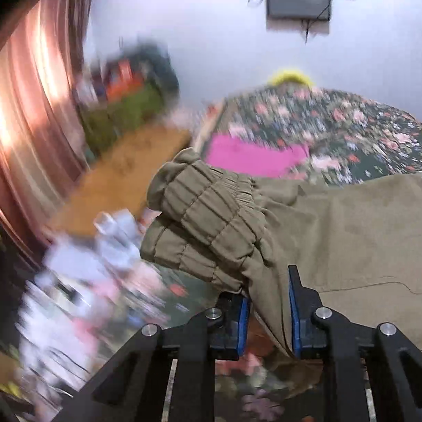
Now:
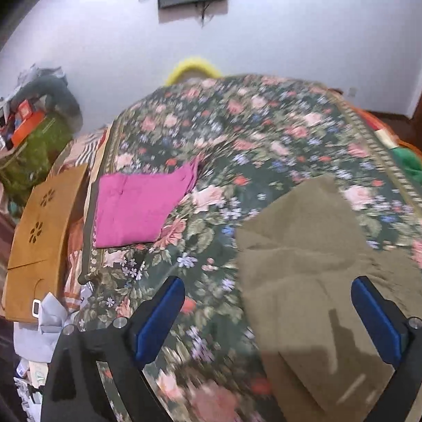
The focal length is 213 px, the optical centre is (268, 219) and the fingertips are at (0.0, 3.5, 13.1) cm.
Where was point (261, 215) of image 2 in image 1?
[369, 183]
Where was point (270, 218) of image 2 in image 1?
[376, 186]
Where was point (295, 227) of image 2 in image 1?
[394, 199]
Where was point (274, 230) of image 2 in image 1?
[378, 196]
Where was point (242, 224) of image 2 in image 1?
[353, 186]
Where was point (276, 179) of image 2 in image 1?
[378, 166]
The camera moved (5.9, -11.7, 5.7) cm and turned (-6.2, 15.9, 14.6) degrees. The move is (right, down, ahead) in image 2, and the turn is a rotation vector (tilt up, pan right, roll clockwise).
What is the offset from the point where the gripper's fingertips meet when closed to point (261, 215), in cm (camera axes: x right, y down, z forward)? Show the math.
Same point in image 1: (369, 183)
Lens distortion: too large to triangulate
Estimated depth ≈ 28.1 cm
Right of the camera = (x − centre x) × depth / focal length = (261 − 268) × 28.1 / 213 = -0.9 cm
Down from the camera = (y − centre y) × depth / focal length = (215 − 219) × 28.1 / 213 = -0.5 cm
From the fingertips = (right, down, depth) − fingertips = (-0.9, -0.5, 28.1) − (0.0, 3.5, 13.1) = (-0.9, -4.0, 15.0) cm
If I closed now, would that point be between the fingertips? no
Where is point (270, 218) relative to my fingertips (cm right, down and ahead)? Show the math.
Same point in image 1: (376, 186)
Lens distortion: too large to triangulate
Estimated depth ≈ 27.4 cm
Right of the camera = (x − centre x) × depth / focal length = (270 − 268) × 27.4 / 213 = 0.3 cm
Down from the camera = (y − centre y) × depth / focal length = (218 − 219) × 27.4 / 213 = -0.1 cm
From the fingertips = (right, down, depth) − fingertips = (0.3, -0.1, 27.4) − (0.0, 3.5, 13.1) = (0.3, -3.6, 14.3) cm
If I closed now, would that point be between the fingertips? no
